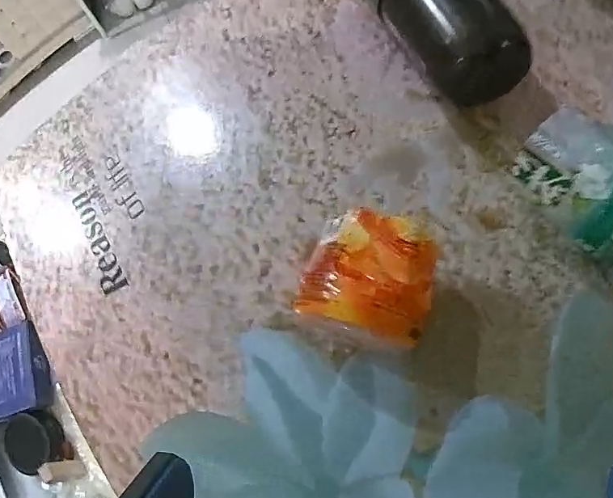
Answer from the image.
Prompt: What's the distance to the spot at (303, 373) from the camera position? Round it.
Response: 11 in.

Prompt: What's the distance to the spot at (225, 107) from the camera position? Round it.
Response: 14 in.

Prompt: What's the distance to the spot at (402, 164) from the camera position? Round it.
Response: 12 in.

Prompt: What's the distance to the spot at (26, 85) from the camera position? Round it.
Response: 60 in.

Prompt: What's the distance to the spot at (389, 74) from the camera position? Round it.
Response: 13 in.

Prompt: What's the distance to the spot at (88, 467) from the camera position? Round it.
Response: 24 in.

